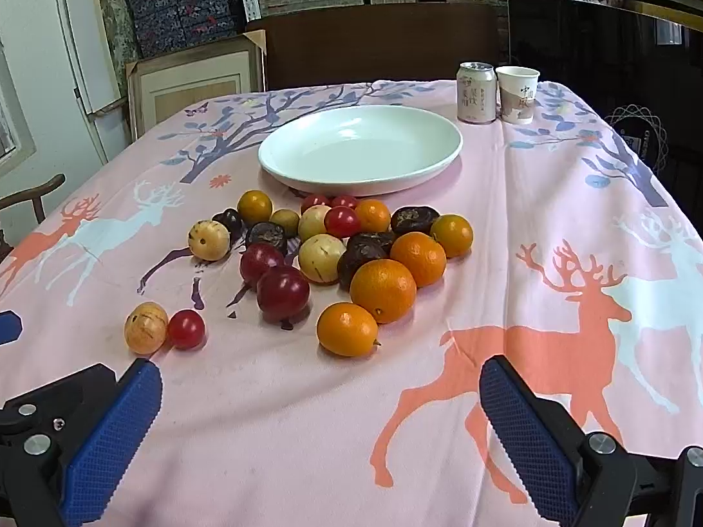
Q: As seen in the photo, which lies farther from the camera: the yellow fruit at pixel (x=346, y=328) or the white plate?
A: The white plate is more distant.
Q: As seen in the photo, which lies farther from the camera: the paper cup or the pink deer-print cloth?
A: The paper cup is more distant.
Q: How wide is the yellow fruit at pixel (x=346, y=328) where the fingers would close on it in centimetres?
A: That'd be about 4 cm.
